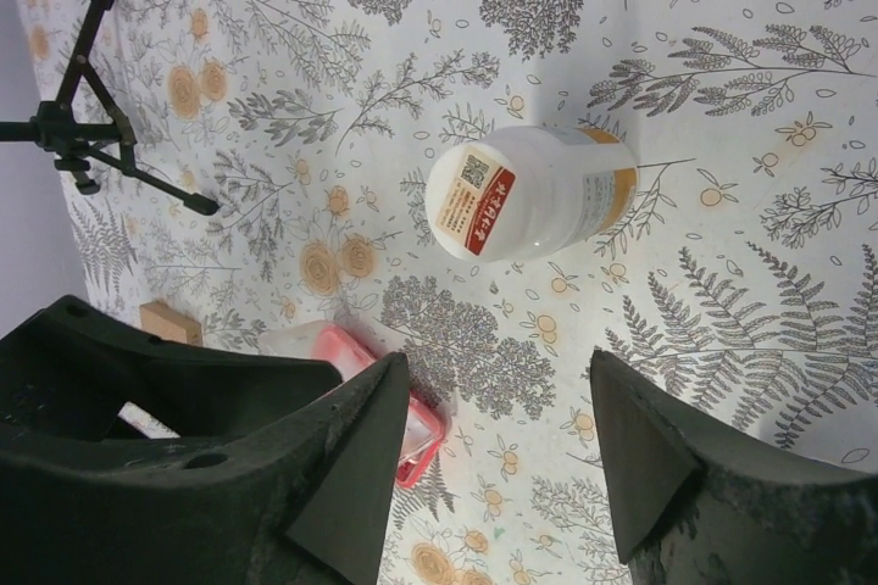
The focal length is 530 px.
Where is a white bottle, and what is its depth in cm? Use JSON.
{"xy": [529, 189], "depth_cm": 17.0}
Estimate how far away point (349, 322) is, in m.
0.37
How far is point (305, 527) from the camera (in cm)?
7.3
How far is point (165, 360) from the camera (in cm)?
22.3
